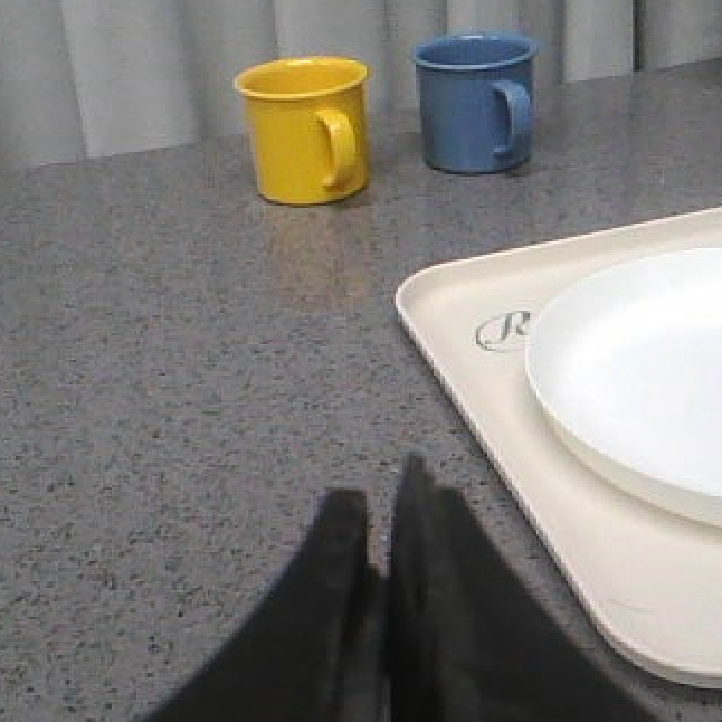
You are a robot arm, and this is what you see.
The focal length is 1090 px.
**Does the yellow mug at pixel column 300, row 99 measure less than 100 millimetres from side to side?**
Yes.

**Depth reading at the yellow mug at pixel column 300, row 99?**
599 millimetres.

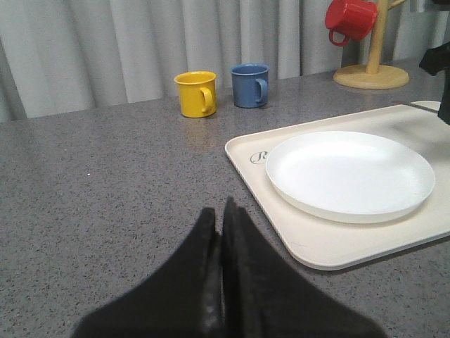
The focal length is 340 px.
**Depth reading at the wooden mug tree at pixel column 375, row 75?**
738 millimetres.

